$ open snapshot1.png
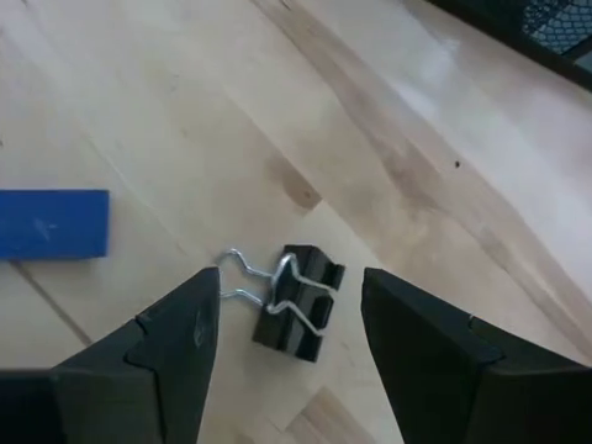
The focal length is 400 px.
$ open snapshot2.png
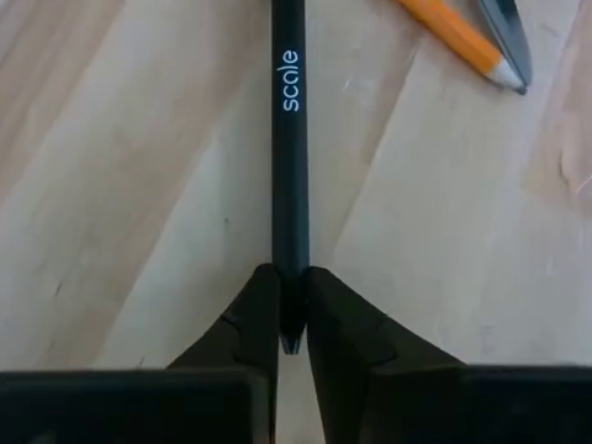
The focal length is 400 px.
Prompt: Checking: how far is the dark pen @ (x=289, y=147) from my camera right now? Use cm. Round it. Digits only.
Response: 10

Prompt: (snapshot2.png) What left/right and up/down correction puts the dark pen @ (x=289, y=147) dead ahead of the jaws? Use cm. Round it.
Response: 0 to the left; 4 up

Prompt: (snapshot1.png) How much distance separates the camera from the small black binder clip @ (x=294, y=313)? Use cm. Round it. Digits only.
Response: 12

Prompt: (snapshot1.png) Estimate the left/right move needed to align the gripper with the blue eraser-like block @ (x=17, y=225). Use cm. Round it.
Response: 8 to the left

